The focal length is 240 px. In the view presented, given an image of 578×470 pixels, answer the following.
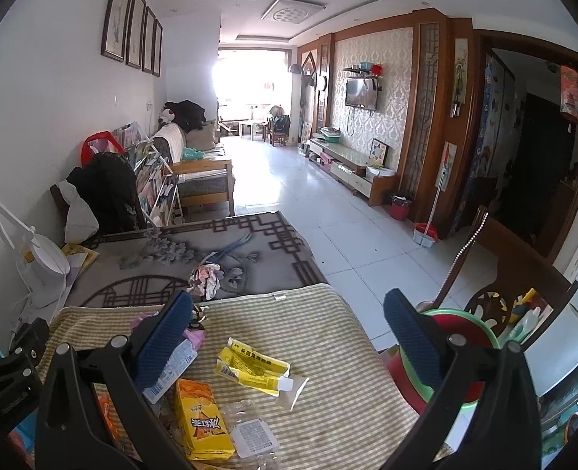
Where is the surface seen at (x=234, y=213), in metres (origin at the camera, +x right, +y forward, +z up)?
(-0.531, 2.228, 0.205)

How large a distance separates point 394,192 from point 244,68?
13.483ft

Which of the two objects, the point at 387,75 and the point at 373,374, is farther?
the point at 387,75

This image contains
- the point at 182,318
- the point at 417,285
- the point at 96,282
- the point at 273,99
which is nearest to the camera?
the point at 182,318

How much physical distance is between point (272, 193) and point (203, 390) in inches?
102.04

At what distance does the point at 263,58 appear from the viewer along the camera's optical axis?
4.104m

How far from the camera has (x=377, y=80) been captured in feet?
7.825

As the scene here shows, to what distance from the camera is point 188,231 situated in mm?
707

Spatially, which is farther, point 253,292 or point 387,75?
point 387,75

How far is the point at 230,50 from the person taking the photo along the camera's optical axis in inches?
143.77

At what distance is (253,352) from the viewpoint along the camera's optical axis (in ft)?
1.156

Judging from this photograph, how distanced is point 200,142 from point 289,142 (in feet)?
7.974

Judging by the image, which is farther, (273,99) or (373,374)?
(273,99)

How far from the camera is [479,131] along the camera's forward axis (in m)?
1.495

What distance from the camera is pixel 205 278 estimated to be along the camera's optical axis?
47.0 centimetres

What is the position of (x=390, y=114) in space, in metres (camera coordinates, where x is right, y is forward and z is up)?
(1.255, 2.410, 1.462)

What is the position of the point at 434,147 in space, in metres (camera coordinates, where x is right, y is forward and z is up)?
(1.443, 1.871, 0.842)

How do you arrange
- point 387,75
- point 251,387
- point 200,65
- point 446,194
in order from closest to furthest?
point 251,387
point 446,194
point 387,75
point 200,65

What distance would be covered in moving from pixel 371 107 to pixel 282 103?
8.891 feet

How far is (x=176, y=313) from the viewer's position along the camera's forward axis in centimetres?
9.4

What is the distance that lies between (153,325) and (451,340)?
114mm

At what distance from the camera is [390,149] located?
2570 mm

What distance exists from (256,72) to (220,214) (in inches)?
155.13
